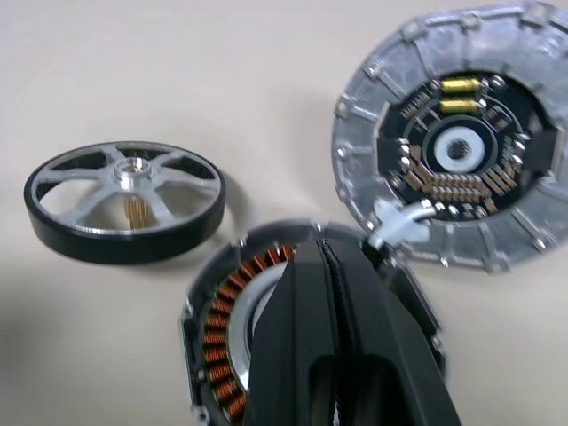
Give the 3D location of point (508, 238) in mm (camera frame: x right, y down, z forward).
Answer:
(81, 9, 123)

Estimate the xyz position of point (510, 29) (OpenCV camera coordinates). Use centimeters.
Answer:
(7.0, -5.5, 10.4)

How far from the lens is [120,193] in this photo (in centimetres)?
15.0

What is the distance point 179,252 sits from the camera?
0.14 meters

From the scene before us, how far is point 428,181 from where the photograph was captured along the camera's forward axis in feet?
0.43

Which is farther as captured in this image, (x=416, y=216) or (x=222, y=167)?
(x=222, y=167)

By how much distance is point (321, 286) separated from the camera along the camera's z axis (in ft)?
0.23

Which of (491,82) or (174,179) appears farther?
(174,179)

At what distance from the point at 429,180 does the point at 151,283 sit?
0.12 metres

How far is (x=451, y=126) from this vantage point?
0.404 ft

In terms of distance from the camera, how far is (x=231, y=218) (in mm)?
174

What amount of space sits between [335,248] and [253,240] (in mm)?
57

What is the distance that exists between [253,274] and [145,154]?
0.287 ft

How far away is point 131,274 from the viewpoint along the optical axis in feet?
0.50

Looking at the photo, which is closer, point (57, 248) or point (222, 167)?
point (57, 248)

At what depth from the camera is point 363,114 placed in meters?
0.13

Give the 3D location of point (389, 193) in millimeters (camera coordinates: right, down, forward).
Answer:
(43, -8, 137)

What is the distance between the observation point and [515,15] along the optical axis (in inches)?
4.04

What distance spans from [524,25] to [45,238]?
0.576ft

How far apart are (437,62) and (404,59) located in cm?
1.1

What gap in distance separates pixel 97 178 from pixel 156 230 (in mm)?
47
